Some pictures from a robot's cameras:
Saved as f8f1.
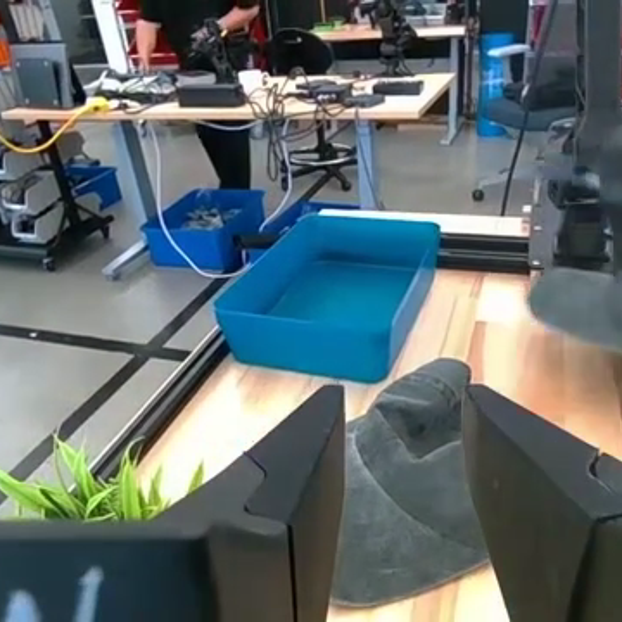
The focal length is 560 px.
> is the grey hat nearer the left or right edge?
right
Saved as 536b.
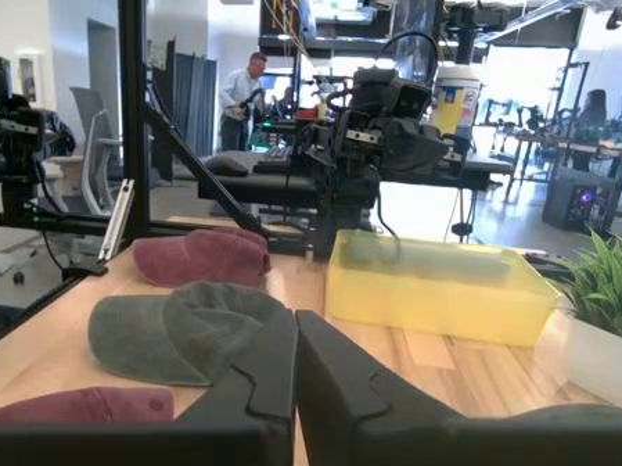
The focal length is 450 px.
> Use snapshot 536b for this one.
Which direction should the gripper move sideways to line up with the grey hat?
left
